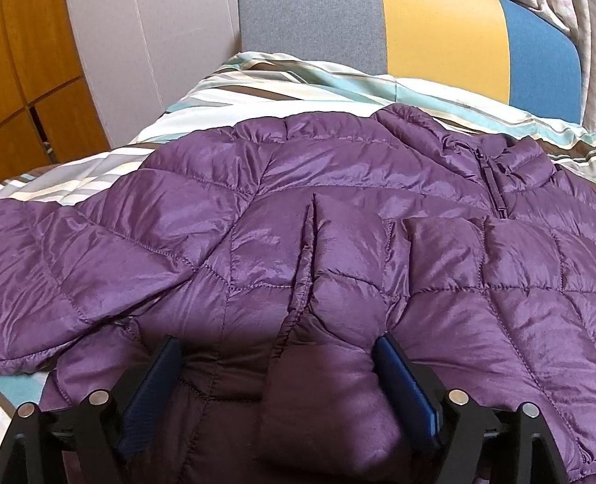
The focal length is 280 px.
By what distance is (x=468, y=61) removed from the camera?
55.0 cm

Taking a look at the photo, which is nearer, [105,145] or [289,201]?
[289,201]

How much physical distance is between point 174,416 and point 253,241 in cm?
8.5

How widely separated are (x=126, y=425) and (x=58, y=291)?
0.302 feet

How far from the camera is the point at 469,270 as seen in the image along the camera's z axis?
0.386ft

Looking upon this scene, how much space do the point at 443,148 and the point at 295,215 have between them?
13.9 centimetres

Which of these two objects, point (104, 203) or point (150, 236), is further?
point (104, 203)

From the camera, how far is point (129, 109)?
3.624 feet

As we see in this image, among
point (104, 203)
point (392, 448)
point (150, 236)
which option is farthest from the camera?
point (104, 203)

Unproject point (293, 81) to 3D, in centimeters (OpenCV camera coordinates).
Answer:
(-0.5, -35.5, 55.9)

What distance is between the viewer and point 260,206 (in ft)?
0.482

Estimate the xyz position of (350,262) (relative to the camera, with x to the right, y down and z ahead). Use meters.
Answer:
(0.023, 0.009, 0.123)

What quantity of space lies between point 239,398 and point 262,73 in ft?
2.067

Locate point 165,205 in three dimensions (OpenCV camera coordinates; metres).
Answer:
(-0.074, -0.022, 0.148)

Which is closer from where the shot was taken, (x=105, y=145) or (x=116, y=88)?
(x=116, y=88)

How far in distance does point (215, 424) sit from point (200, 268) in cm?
6.9

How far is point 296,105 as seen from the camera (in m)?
0.352

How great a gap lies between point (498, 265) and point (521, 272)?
0.050 feet

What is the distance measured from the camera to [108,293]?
0.340 ft

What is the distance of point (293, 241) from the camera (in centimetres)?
13.2

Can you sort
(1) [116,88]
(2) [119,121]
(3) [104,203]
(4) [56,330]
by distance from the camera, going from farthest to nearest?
(2) [119,121], (1) [116,88], (3) [104,203], (4) [56,330]

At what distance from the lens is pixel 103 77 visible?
97.5 cm

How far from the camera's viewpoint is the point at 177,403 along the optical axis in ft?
0.282
